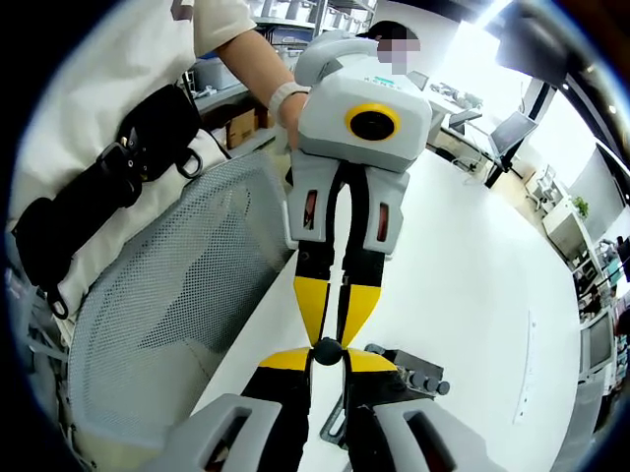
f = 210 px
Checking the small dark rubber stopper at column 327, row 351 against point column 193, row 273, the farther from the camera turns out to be point column 193, row 273.
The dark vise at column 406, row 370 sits twenty-one centimetres from the camera.
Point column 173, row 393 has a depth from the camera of seventeen centimetres.
